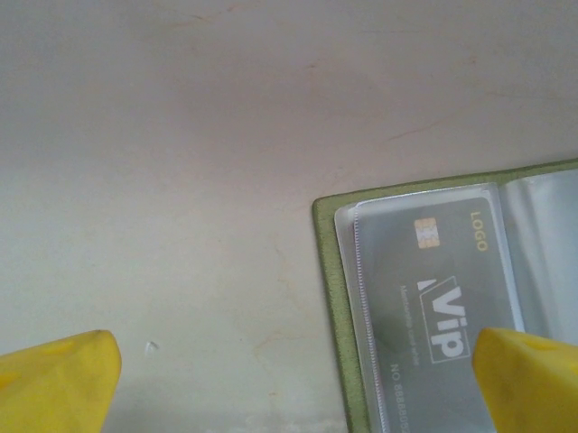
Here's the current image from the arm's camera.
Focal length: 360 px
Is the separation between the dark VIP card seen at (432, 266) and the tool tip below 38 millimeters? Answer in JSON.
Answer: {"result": false}
